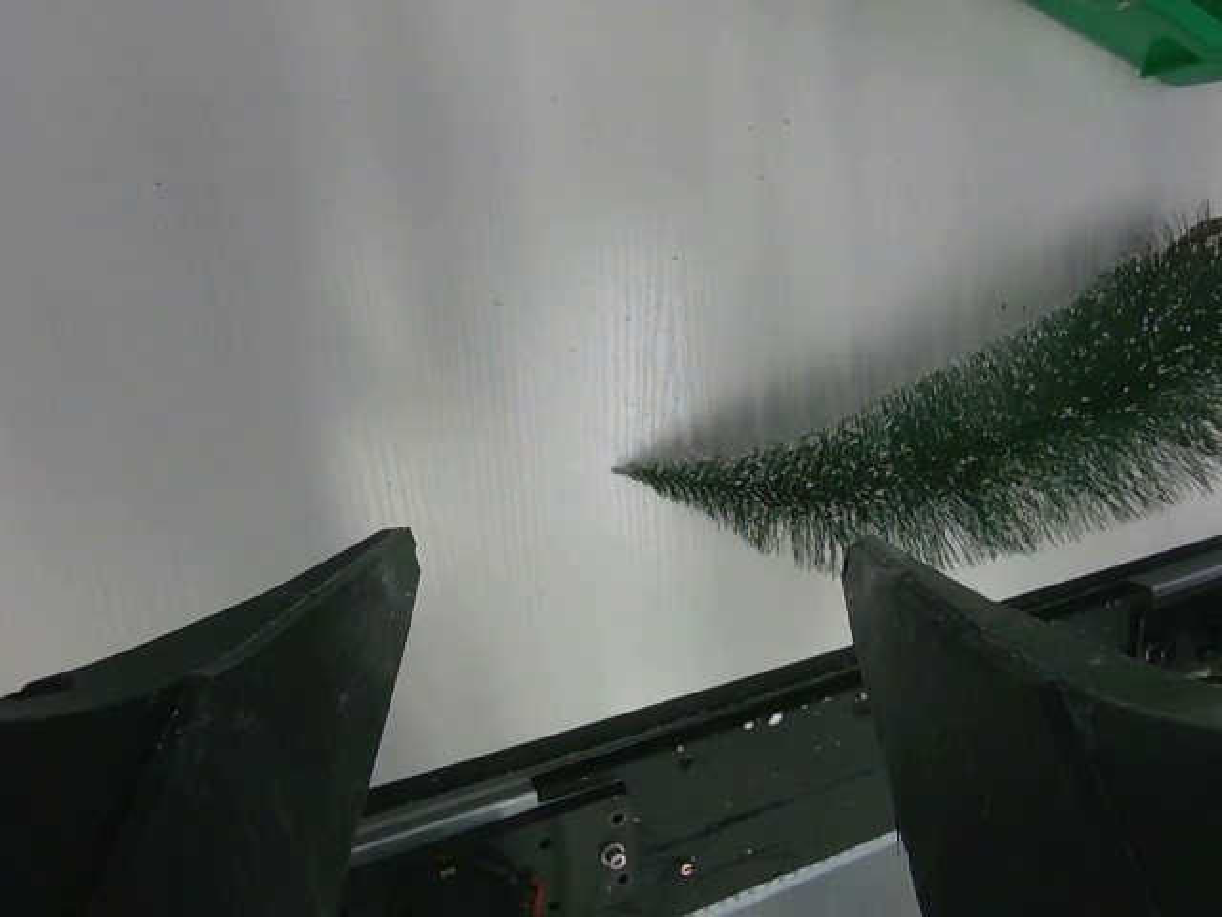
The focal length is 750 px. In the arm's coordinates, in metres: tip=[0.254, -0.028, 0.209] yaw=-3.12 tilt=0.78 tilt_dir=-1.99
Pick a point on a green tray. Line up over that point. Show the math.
Green tray: pixel (1169, 39)
Where the gripper would land: (455, 428)
Offset right in the picture ≈ 0.359 m
Offset up in the picture ≈ 0.186 m
Picture right, in the arm's axes = (cos(yaw), sin(yaw)) = (cos(-3.12), sin(-3.12)) = (-1.000, -0.022)
Picture up, in the arm's axes = (-sin(yaw), cos(yaw)) = (0.022, -1.000)
Move = offset right · picture right + offset up · picture up = 0.359 · (-1.000, -0.022) + 0.186 · (0.022, -1.000) = (-0.355, -0.194) m
Target = tip + move = (0.254, -0.028) + (-0.355, -0.194) = (-0.101, -0.222) m
Distance to move = √((-0.355)² + (-0.194)²) = 0.405 m
Already lined up (within 0.02 m)? 0.405 ≥ 0.02, so no
